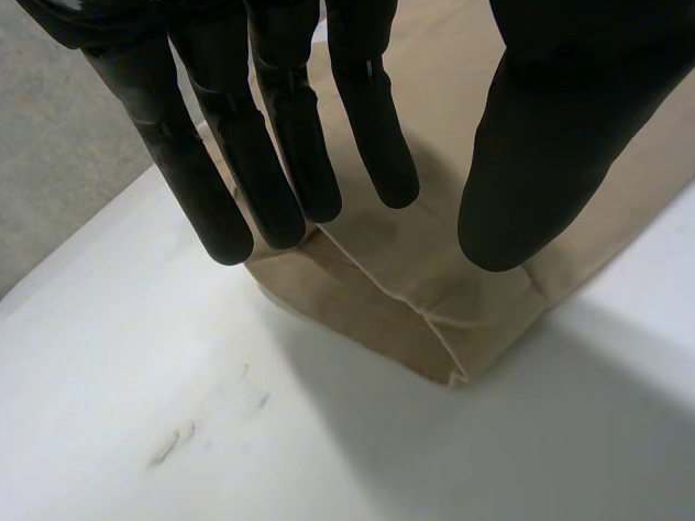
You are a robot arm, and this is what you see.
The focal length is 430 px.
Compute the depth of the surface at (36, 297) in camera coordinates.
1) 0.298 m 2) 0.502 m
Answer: 2)
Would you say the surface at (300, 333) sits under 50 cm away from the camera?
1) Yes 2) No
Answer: 1)
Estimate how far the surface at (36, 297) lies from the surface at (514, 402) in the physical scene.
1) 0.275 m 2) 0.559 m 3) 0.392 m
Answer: 2)
